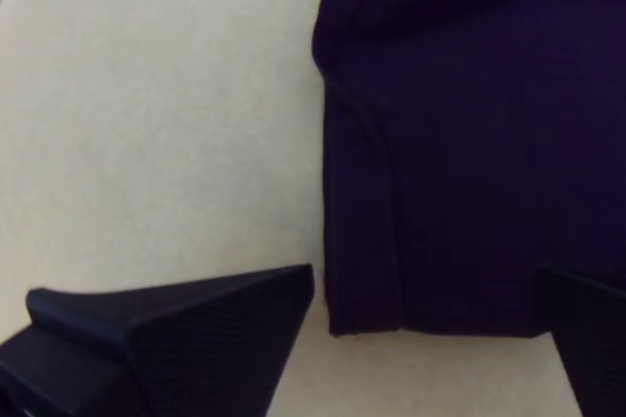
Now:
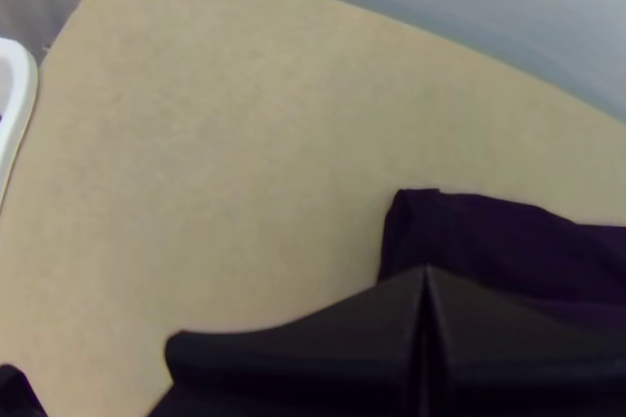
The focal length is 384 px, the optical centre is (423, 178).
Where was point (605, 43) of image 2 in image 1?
out of view
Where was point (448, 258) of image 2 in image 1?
out of view
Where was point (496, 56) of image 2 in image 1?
out of view
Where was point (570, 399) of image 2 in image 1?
on the gripper
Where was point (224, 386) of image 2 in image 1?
on the gripper
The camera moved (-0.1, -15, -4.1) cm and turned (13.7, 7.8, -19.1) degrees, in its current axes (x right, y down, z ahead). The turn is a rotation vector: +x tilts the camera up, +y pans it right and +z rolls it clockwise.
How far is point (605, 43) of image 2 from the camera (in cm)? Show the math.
Same point in image 1: out of view, so can't triangulate
Depth by eye ≈ 46.2 cm
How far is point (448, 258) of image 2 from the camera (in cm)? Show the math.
Same point in image 1: out of view, so can't triangulate
Depth by eye ≈ 23.5 cm
